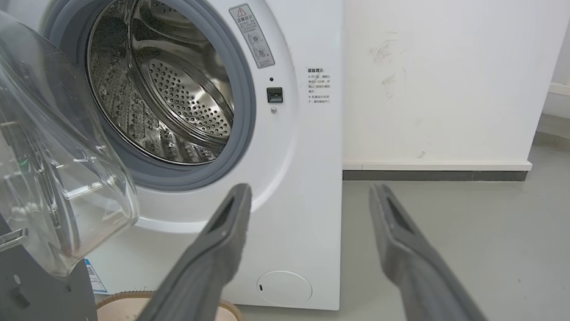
Camera-to-surface at x=311, y=209 range (inches)? Leave out the unit. -> 19.9
How far from the surface at x=311, y=209 is the surface at x=355, y=7 (inches)? Leave out the unit. -> 26.9
Which sits closer to the camera, the surface at x=281, y=157 or the surface at x=555, y=312, in this frame? -> surface at x=281, y=157
Of the surface at x=263, y=91 and the surface at x=272, y=298, which is a longer way from the camera? -> surface at x=272, y=298
